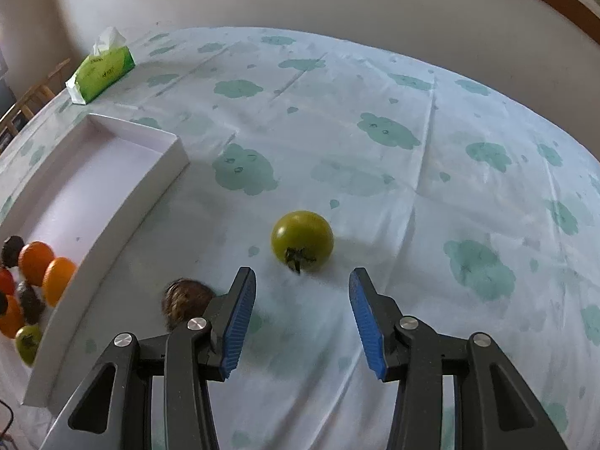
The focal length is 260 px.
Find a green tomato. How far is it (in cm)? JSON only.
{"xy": [302, 241], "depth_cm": 14.1}
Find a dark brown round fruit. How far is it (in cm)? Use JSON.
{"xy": [186, 301], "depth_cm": 12.5}
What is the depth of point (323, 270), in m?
0.161
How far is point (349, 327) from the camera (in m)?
0.139
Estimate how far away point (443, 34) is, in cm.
42.4
